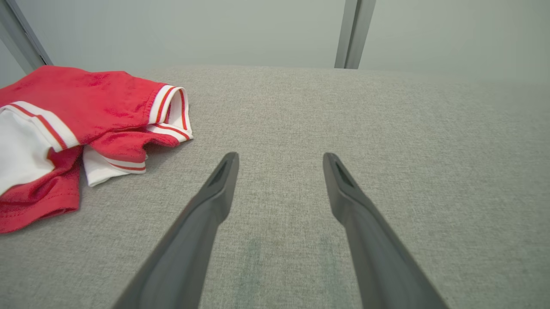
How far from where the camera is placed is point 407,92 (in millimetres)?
297

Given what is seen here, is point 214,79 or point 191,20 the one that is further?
point 191,20

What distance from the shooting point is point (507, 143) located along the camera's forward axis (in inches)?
8.41

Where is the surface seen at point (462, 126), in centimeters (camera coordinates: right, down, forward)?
(21.6, -2.4, 23.4)

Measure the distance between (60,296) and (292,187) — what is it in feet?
0.570

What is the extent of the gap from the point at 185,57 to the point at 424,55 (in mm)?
741

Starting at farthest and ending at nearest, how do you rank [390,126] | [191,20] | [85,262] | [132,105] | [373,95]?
[191,20], [373,95], [390,126], [132,105], [85,262]

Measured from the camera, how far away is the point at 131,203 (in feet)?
0.553

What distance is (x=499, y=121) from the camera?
24.4cm

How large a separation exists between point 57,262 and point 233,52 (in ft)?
2.088

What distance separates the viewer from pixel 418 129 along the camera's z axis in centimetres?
23.0

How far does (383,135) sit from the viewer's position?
0.222 metres

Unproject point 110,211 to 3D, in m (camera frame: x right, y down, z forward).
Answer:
(-0.131, 0.051, 0.164)

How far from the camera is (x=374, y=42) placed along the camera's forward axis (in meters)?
0.612

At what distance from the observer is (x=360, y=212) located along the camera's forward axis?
0.072 metres

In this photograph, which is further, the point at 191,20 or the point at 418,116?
the point at 191,20

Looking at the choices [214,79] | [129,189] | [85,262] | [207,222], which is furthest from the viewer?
[214,79]

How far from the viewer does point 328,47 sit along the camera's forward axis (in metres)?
0.630

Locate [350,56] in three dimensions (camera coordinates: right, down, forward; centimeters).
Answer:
(23.4, -28.6, 64.4)

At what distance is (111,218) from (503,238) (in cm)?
29.7

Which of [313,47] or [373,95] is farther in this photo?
[313,47]

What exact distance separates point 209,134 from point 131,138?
0.234 ft

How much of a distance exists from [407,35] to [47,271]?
821 millimetres
